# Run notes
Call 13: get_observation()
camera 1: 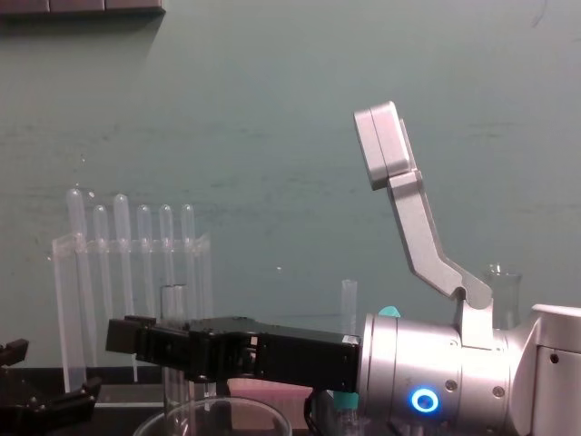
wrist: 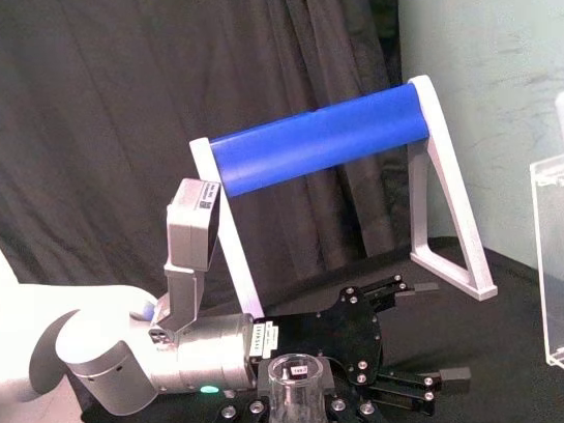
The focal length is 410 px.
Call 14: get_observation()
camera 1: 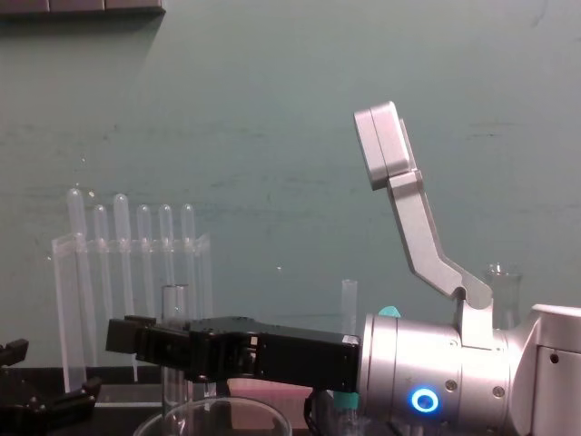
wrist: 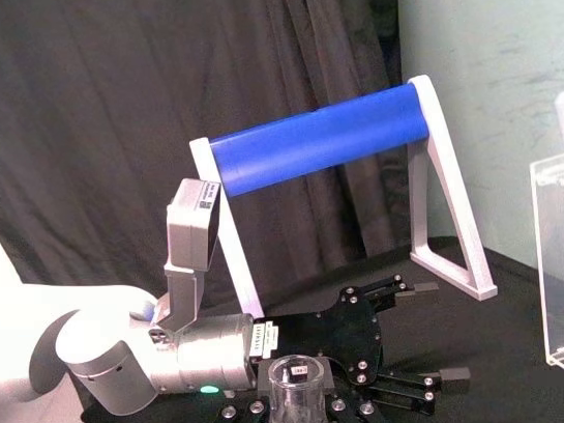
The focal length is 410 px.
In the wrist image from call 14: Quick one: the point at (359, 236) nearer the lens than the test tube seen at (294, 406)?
no
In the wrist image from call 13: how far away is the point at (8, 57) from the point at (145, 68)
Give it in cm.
Just about 38.1 centimetres.
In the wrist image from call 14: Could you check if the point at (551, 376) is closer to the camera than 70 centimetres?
yes
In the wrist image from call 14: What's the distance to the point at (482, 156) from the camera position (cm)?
Depth: 101.5 centimetres.
